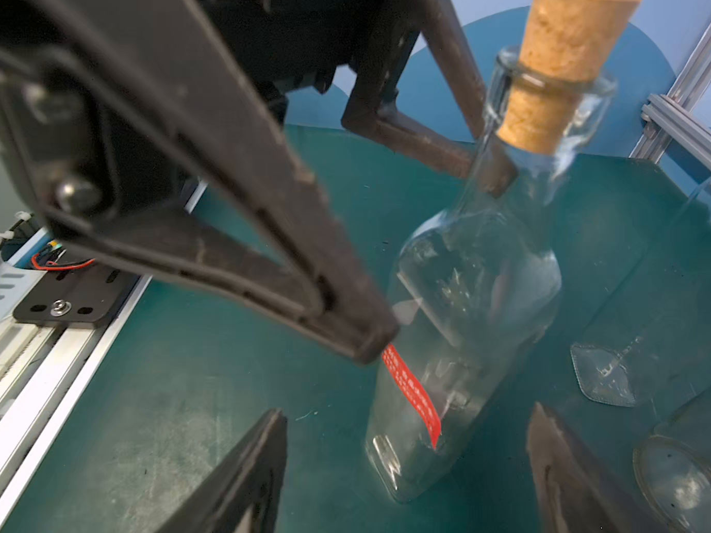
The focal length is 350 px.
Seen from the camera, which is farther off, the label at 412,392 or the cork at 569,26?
label

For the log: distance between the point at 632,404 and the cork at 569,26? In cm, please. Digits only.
34.5

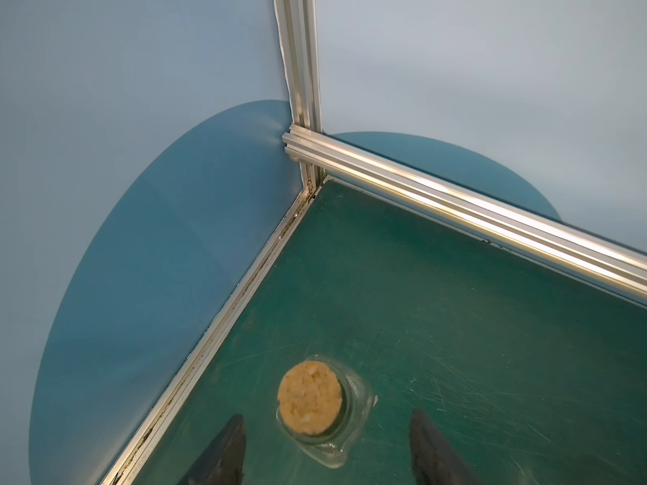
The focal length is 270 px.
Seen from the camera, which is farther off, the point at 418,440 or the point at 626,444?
point at 626,444

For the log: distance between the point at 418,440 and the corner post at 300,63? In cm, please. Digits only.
38.5

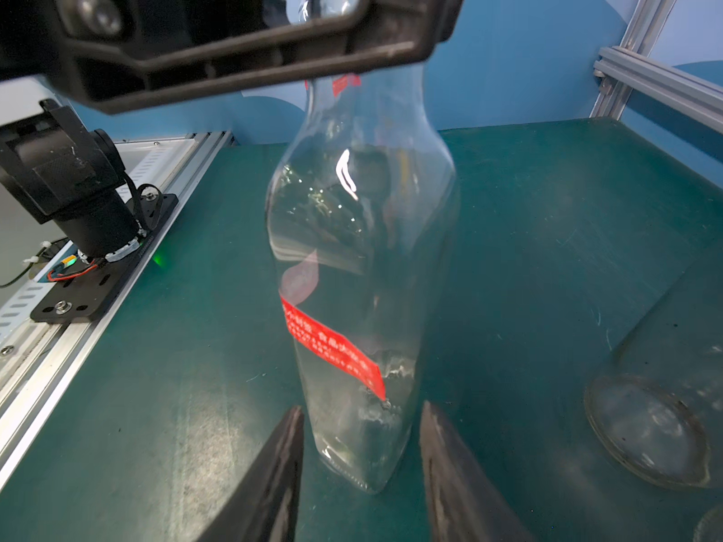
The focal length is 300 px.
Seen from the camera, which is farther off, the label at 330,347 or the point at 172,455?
point at 172,455

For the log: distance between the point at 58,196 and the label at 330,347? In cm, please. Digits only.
33.3

